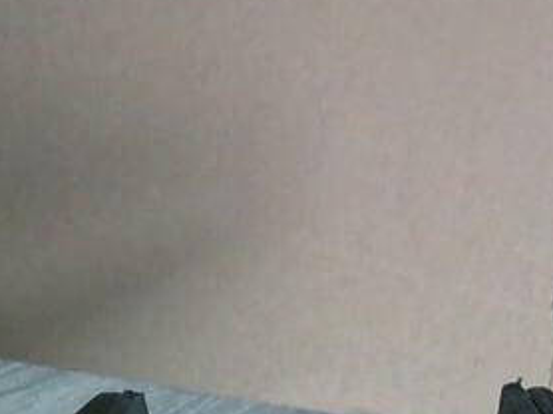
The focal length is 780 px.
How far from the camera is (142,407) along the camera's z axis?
0.094 m

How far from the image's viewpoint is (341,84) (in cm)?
19.3

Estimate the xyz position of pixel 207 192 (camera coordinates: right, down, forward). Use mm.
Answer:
(-15, -4, 173)

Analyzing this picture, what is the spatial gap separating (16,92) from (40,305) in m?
0.041

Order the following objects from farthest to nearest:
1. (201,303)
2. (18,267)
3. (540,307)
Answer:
(540,307)
(201,303)
(18,267)

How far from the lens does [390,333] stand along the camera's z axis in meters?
0.204

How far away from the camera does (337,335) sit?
0.637 ft

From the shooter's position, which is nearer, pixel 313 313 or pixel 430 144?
pixel 313 313

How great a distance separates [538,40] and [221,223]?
0.129 m

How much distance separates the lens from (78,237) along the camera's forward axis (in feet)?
0.517

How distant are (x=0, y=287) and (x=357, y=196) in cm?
8.8

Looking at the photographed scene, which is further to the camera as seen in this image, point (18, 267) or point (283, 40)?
point (283, 40)

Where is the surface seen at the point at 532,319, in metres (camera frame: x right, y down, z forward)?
(0.078, 0.034, 0.236)

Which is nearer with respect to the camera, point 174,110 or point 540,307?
point 174,110

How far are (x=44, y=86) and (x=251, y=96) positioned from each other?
0.047 meters

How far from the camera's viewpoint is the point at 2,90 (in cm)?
14.9

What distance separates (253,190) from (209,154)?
0.014 meters

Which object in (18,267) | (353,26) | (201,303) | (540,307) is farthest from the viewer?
(540,307)

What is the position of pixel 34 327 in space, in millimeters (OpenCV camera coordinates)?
(-46, 23, 153)

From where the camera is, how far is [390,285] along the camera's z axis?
0.668 feet

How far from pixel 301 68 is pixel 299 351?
0.067 m

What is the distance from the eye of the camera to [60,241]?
0.156 metres

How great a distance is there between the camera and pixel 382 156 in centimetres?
20.2
